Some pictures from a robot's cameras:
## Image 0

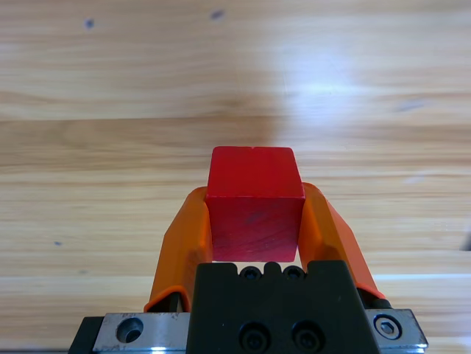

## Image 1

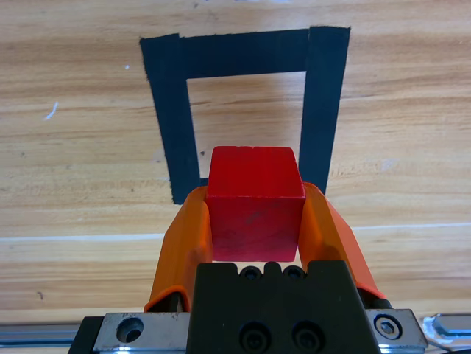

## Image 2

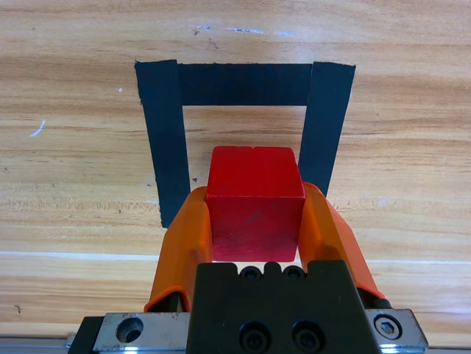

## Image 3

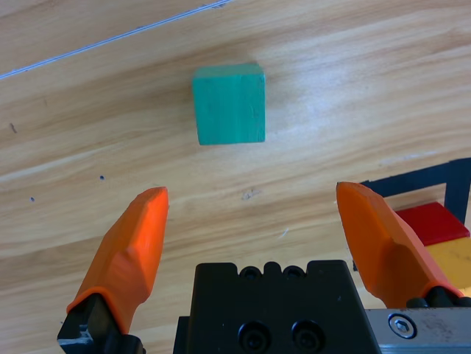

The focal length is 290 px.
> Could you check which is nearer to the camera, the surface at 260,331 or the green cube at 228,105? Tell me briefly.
Closer: the surface at 260,331
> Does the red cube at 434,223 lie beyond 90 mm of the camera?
Yes
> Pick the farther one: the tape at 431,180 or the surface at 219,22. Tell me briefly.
Probably the tape at 431,180.
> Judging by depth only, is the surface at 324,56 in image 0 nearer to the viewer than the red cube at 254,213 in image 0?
No
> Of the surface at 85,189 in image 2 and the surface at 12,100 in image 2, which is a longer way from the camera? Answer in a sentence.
It would be the surface at 85,189 in image 2.
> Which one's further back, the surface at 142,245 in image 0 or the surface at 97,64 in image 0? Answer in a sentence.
It's the surface at 142,245 in image 0.
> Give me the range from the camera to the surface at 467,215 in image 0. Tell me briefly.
212 mm or so.
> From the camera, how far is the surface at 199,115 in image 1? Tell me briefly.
Somewhere near 163 mm.
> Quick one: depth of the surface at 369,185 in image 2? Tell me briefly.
169 mm from the camera.
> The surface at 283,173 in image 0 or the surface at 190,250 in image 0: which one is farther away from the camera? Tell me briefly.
the surface at 283,173 in image 0
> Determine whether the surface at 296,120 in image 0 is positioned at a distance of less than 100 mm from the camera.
No
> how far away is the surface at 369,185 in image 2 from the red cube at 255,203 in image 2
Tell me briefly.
Roughly 89 mm.
